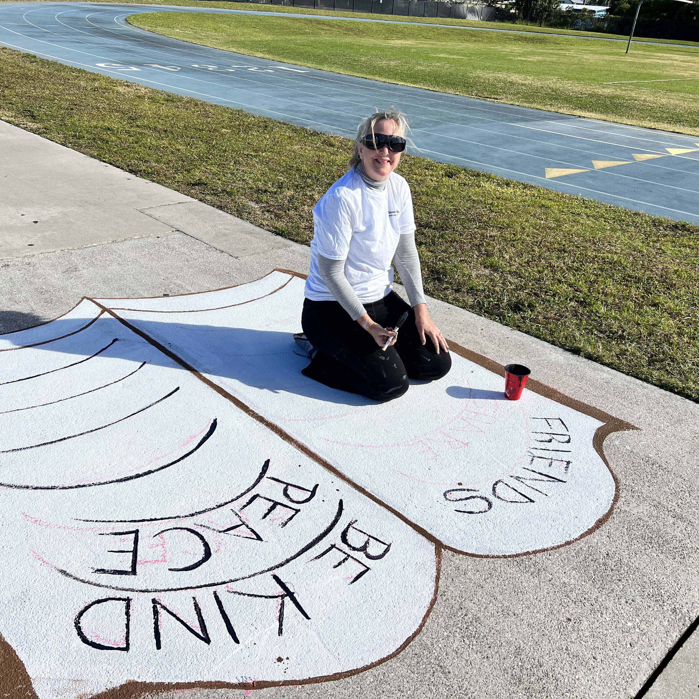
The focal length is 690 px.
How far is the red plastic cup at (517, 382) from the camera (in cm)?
390.2
